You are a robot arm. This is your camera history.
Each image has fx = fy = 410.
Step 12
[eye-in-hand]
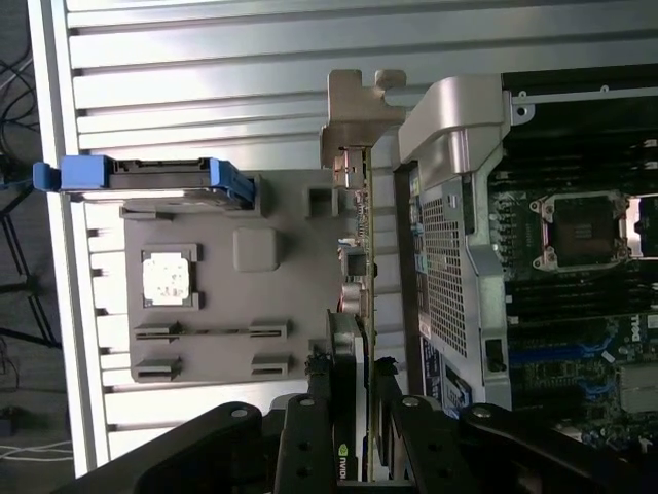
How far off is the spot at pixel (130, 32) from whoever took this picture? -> 402 millimetres.
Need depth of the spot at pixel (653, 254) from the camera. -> 395 millimetres.
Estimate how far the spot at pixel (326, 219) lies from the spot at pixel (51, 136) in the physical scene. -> 287 millimetres.
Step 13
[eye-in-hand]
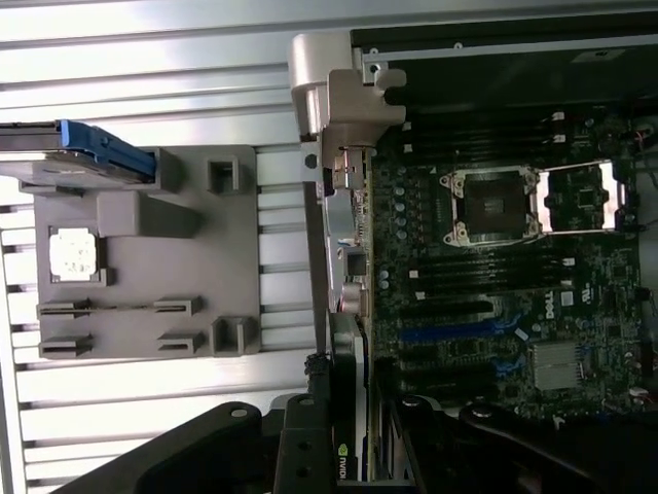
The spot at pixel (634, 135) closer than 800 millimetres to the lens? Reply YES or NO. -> YES.
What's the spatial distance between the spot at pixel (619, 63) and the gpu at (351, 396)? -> 317 millimetres.
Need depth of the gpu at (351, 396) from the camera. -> 138 millimetres.
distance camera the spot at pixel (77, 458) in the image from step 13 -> 413 millimetres.
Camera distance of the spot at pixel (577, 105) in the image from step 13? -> 382 millimetres.
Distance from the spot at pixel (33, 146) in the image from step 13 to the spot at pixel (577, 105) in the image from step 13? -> 448 millimetres.
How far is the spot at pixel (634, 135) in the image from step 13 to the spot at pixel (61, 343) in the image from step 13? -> 578 millimetres.
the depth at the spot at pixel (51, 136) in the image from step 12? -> 400 millimetres.
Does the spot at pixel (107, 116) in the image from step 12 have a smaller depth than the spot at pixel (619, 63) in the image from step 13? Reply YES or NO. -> NO.
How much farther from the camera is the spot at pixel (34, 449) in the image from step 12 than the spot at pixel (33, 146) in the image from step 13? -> 1019 millimetres.
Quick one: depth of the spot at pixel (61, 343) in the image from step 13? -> 374 millimetres.
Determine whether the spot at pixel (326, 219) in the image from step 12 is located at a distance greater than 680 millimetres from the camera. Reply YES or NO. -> NO.
